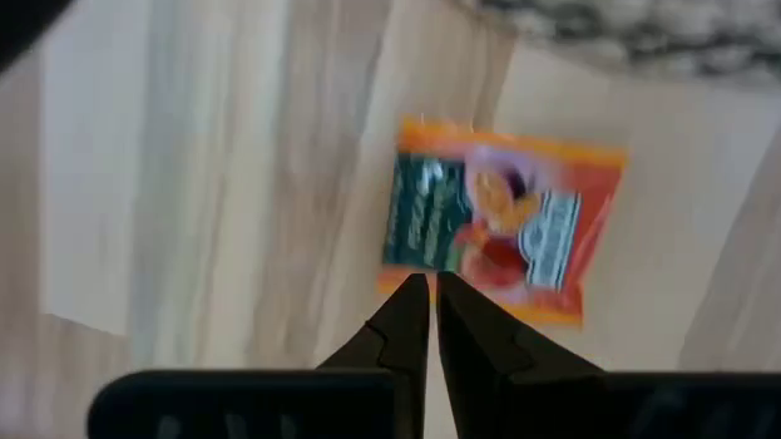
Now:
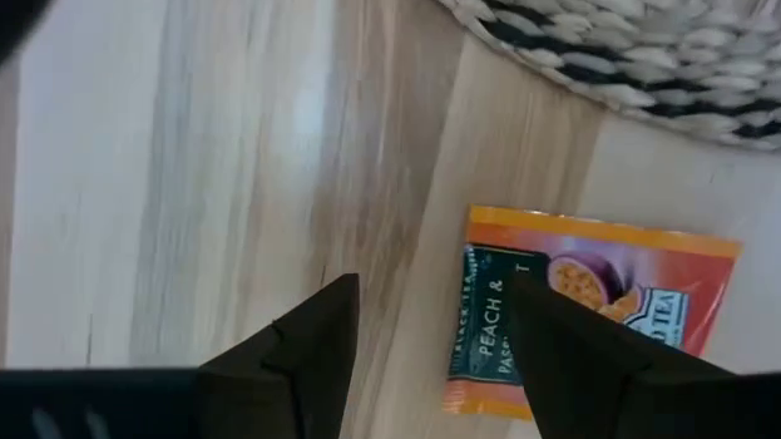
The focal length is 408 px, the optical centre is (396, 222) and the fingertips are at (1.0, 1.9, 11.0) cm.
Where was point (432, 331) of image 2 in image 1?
[371, 229]
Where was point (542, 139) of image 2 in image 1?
[463, 63]
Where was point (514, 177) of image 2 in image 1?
[440, 95]
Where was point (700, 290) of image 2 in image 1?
[591, 193]
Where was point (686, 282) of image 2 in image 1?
[580, 186]
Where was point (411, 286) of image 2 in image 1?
[354, 190]
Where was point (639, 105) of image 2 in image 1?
[546, 31]
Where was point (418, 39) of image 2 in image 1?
out of view
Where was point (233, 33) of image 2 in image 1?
out of view
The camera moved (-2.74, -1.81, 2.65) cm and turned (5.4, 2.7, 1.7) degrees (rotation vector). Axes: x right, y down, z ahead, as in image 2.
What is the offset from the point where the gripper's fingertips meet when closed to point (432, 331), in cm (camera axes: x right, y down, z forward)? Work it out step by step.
In image 1: (371, 229)
Lens distortion: small
With the camera's turn undone = (371, 229) rotated by (-5.4, -2.7, -1.7) degrees = (352, 269)
Parallax in x = 352 − 432 = -80 px
Pixels from centre = 352 − 396 = -44 px
Depth = (focal length × move right − pixels from centre × move ahead) ÷ parallax = (408 × (-2.74) − (-44) × 2.65) ÷ (-80) = (-1117.92 − (-116.6)) ÷ (-80) = -1001.32 ÷ (-80) = 12.5 cm
Right of the camera = (x − centre x) × depth ÷ focal length = (432 − 396) × 12.5 ÷ 408 = 1.1 cm
Down from the camera = (y − centre y) × depth ÷ focal length = (331 − 222) × 12.5 ÷ 408 = 3.3 cm
From the fingertips = (right, down, depth) − fingertips = (1.1, 3.3, 12.5) − (1.0, 1.9, 11.0) = (0.1, 1.4, 1.5) cm
Between the fingers? no
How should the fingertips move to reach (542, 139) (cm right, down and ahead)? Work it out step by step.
In image 1: (463, 63)
Lens distortion: small
With the camera's turn undone = (463, 63) rotated by (-5.4, -2.7, -1.7) degrees = (438, 105)
Parallax in x = 438 − 542 = -104 px
Pixels from centre = 438 − 396 = 42 px
Depth = (focal length × move right − pixels from centre × move ahead) ÷ parallax = (408 × (-2.74) − 42 × 2.65) ÷ (-104) = (-1117.92 − 111.3) ÷ (-104) = -1229.22 ÷ (-104) = 11.8 cm
Right of the camera = (x − centre x) × depth ÷ focal length = (542 − 396) × 11.8 ÷ 408 = 4.2 cm
Down from the camera = (y − centre y) × depth ÷ focal length = (139 − 222) × 11.8 ÷ 408 = -2.4 cm
From the fingertips = (right, down, depth) − fingertips = (4.2, -2.4, 11.8) − (1.0, 1.9, 11.0) = (3.2, -4.3, 0.8) cm
Between the fingers? no
